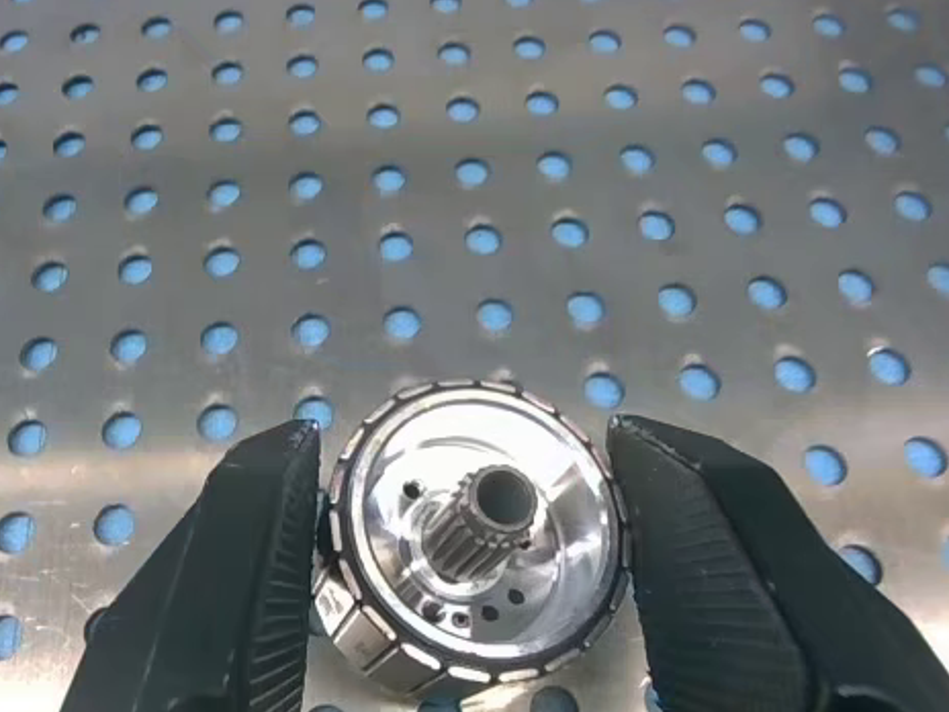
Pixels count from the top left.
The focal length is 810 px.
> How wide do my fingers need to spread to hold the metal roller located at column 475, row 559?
3.5 cm
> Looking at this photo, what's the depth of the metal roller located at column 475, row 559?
9.1 cm
